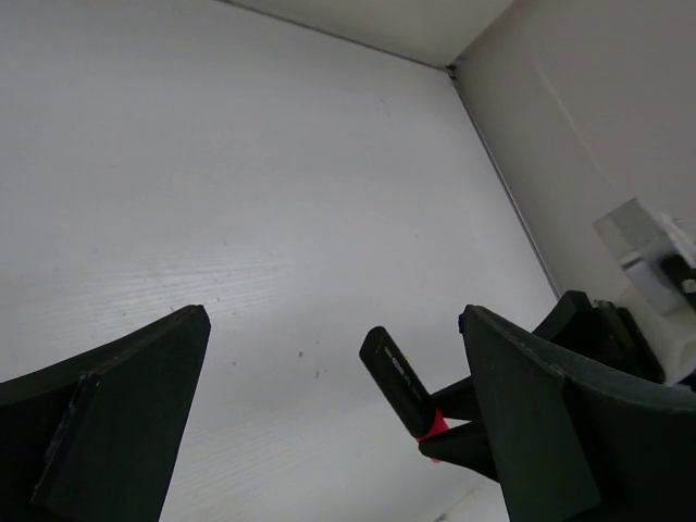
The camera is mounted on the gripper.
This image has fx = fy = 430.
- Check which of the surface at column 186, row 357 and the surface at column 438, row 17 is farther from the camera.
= surface at column 438, row 17
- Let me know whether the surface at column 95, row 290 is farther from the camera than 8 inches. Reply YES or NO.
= YES
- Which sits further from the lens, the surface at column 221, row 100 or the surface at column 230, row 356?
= surface at column 221, row 100
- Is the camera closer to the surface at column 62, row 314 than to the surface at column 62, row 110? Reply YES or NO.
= YES
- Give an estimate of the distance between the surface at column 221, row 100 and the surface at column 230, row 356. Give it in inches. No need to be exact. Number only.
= 12
